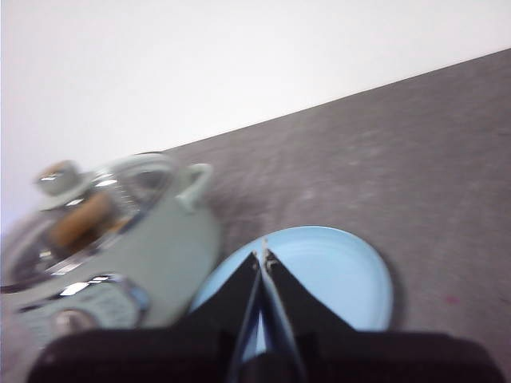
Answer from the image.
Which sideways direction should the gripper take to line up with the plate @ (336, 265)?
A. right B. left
A.
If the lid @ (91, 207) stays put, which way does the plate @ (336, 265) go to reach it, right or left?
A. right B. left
B.
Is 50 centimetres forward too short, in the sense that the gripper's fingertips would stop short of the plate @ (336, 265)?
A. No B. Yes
A.
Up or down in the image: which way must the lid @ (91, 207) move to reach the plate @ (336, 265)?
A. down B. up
A.
